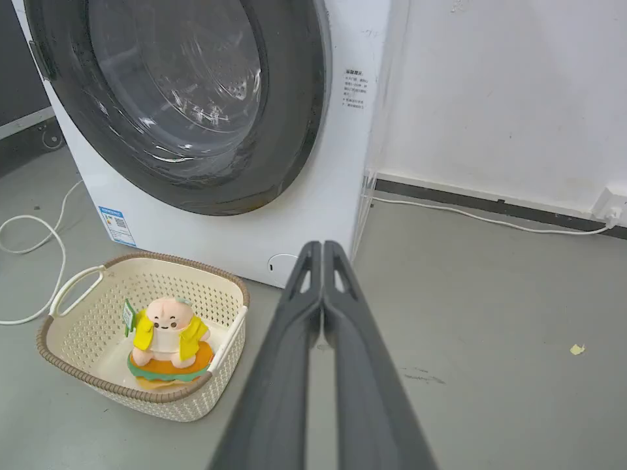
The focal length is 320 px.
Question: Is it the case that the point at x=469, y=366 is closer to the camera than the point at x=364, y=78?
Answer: No.

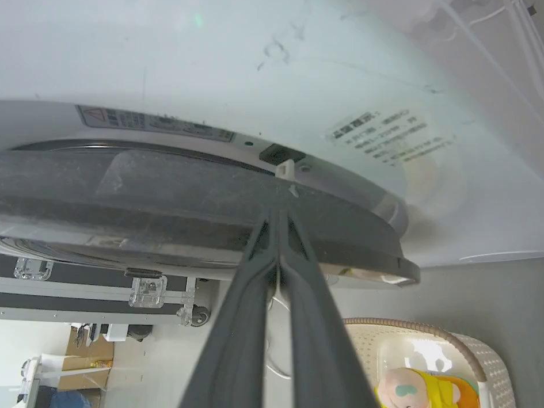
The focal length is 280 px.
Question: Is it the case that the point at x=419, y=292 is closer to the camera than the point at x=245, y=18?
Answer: No.

